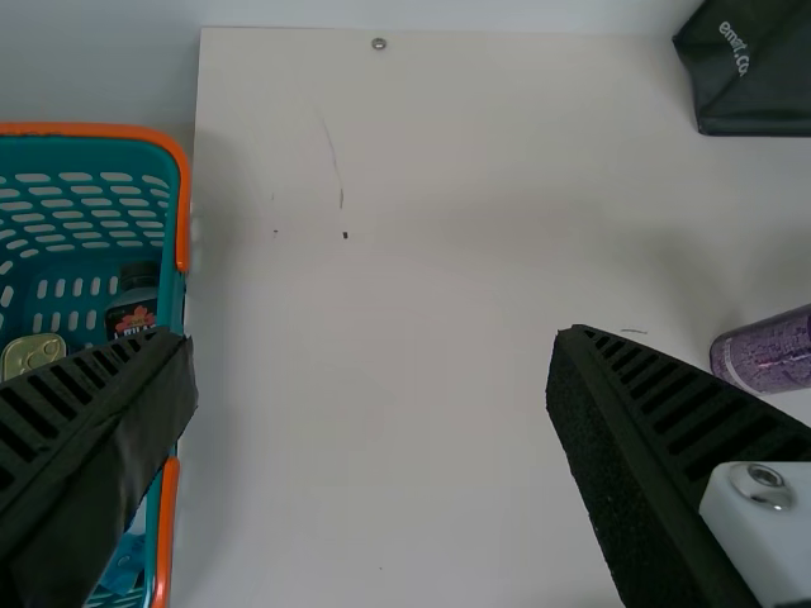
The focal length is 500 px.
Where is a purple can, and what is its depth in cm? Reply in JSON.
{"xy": [762, 357], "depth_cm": 36.9}
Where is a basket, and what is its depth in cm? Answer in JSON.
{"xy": [94, 195], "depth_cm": 43.8}
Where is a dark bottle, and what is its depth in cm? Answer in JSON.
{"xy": [131, 313], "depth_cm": 45.0}
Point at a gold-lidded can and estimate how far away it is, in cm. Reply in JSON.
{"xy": [27, 354], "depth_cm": 44.7}
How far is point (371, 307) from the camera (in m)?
0.401
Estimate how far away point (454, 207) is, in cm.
43.7
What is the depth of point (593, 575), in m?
0.356
